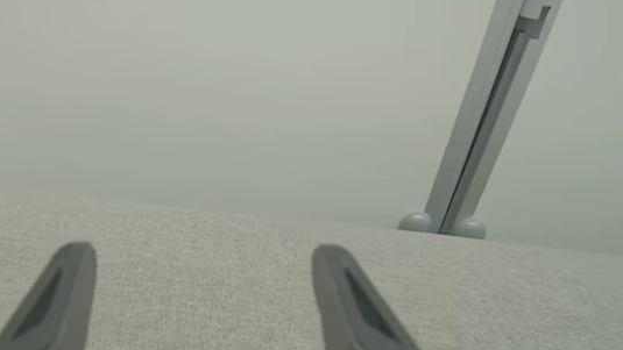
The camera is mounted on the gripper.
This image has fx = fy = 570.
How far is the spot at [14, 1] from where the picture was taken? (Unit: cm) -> It's roughly 60.3cm from the lens.
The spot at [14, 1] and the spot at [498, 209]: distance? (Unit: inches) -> About 25.1in apart.
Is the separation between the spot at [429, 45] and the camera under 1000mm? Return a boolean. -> true
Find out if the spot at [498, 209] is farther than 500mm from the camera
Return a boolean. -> true
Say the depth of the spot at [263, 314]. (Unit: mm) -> Estimated at 304mm.
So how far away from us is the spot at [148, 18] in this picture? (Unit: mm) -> The camera is 627mm from the spot at [148, 18].
